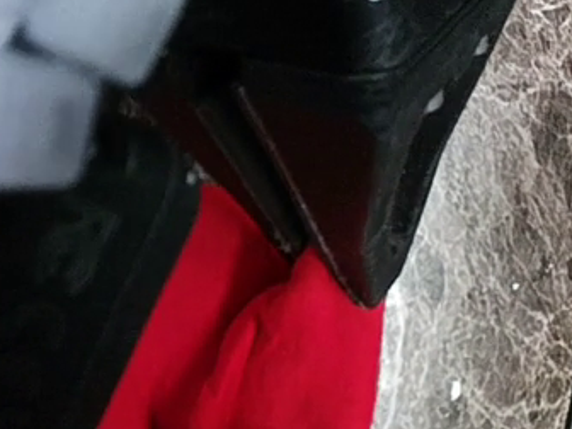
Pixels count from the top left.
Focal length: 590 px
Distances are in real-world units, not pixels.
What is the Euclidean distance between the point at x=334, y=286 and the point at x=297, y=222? 1.6 cm
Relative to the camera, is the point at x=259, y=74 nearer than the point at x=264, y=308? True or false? True
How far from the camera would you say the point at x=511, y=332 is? 15.8 cm
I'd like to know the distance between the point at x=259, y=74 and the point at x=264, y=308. 6.6 cm
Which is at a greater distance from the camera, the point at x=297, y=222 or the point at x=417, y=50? The point at x=297, y=222
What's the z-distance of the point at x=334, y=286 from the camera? 12.0 cm
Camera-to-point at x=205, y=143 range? 9.1 cm
